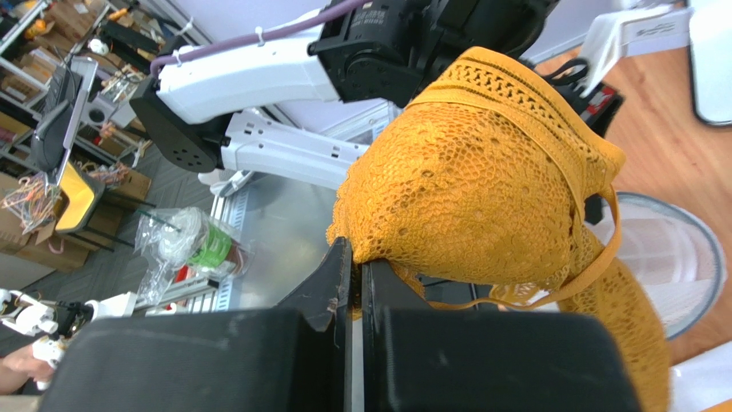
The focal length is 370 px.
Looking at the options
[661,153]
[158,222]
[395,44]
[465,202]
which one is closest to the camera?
[465,202]

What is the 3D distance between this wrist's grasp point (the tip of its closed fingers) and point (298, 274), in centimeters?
53.2

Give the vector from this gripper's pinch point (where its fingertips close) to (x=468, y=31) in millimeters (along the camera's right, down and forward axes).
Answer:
(75, -139, 107)

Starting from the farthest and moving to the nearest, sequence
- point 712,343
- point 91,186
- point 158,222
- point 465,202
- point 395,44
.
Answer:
1. point 91,186
2. point 158,222
3. point 712,343
4. point 395,44
5. point 465,202

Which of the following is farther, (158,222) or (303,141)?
(158,222)

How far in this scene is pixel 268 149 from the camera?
426mm

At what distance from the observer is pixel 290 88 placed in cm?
32.5

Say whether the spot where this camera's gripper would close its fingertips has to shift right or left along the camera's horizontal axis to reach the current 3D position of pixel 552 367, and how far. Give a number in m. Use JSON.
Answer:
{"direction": "right", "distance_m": 0.017}

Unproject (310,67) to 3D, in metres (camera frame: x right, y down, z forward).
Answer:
(-0.041, -0.111, 0.298)

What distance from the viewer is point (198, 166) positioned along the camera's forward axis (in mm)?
433

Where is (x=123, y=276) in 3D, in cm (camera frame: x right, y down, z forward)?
(-170.8, 51.0, 262.2)

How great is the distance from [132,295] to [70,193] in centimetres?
264.5

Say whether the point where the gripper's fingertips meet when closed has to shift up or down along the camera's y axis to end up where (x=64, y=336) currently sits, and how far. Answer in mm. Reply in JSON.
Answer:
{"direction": "down", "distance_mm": 255}

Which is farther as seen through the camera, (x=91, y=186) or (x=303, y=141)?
(x=91, y=186)

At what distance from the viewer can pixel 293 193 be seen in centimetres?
78.2

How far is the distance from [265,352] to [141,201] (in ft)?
11.573

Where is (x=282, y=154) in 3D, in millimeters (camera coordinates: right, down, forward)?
(-91, -59, 430)

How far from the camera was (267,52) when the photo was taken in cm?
31.1

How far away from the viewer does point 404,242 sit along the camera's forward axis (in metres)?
0.111

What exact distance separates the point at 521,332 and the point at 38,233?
12.471 ft

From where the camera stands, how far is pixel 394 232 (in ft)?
0.362

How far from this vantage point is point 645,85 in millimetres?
494

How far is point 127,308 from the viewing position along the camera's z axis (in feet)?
2.608

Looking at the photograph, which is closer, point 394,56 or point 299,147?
point 394,56

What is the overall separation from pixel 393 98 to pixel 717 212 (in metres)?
0.374

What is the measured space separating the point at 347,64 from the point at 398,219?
0.211 m

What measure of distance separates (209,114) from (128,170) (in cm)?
327.5
